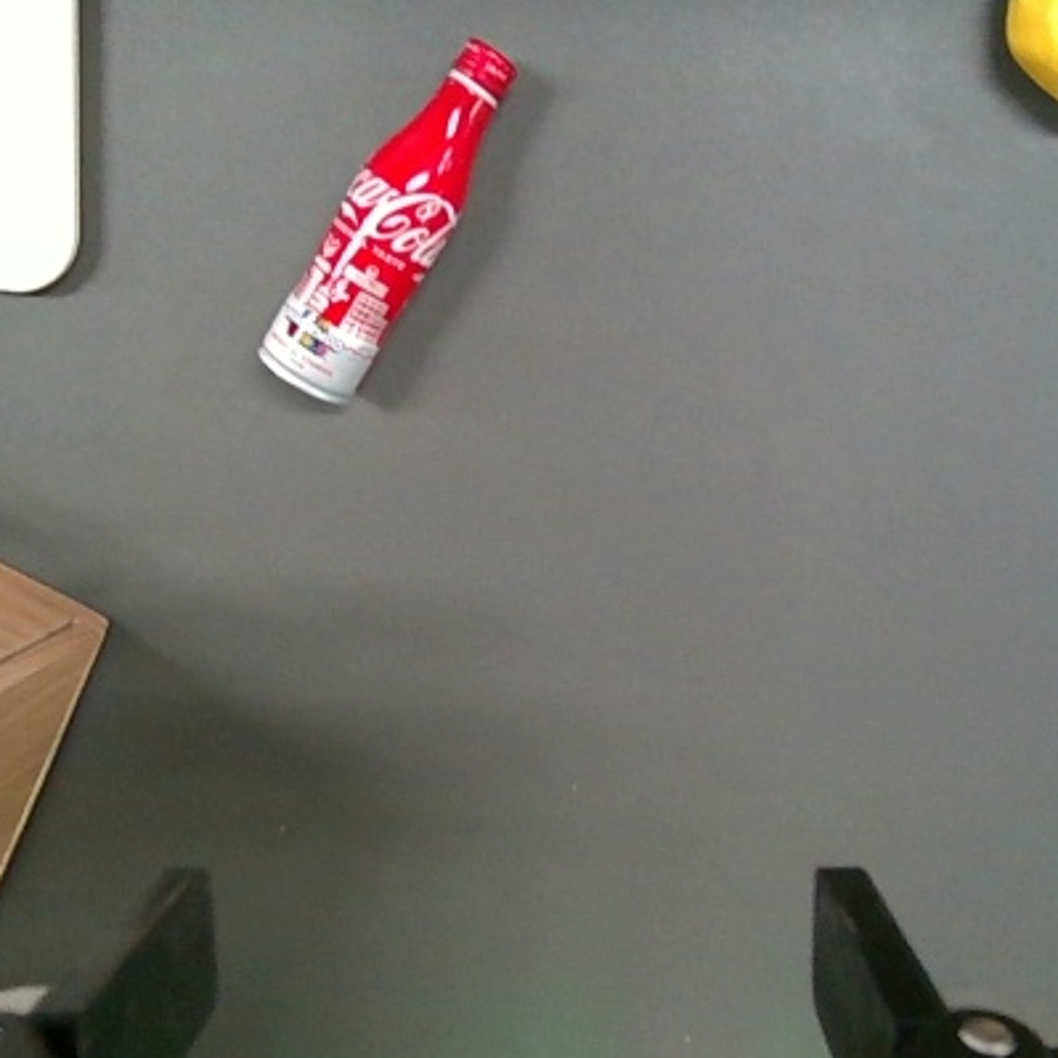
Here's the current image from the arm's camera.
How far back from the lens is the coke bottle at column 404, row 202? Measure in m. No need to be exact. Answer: 0.48 m
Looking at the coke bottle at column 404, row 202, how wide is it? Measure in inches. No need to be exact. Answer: 2 in
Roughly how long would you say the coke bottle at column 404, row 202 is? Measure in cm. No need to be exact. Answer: 19 cm
